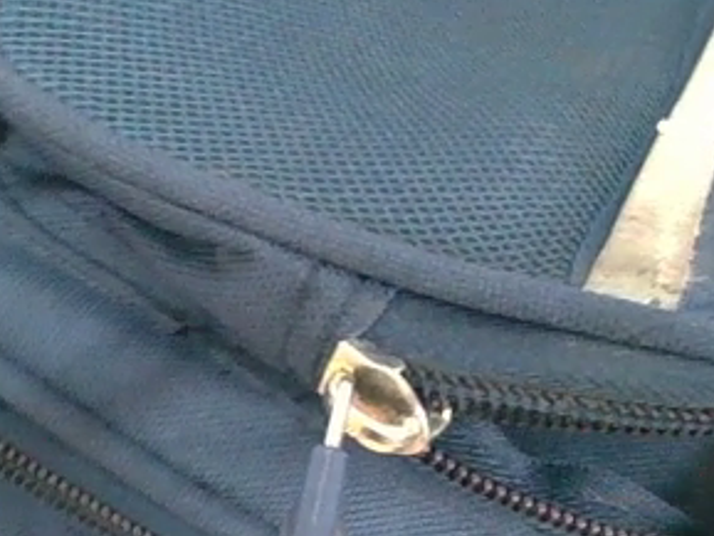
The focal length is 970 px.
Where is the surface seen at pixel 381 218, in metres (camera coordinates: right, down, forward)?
(0.003, -0.006, 0.111)

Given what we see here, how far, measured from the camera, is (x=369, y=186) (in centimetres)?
11.5

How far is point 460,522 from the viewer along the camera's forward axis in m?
0.12

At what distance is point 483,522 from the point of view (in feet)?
0.39

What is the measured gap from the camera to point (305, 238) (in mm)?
105

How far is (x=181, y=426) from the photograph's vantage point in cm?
12.2

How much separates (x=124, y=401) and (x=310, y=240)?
0.120 ft

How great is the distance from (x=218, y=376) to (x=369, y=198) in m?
0.03

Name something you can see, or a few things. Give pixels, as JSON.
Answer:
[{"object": "mesh pocket", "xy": [463, 48]}]

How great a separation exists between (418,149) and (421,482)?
4.1 cm

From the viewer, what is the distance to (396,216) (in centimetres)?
11.2

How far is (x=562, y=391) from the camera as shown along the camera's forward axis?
9.9 centimetres

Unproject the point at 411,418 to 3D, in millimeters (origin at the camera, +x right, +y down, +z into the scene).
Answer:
(5, 15, 99)

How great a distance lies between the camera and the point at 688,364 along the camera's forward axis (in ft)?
0.32
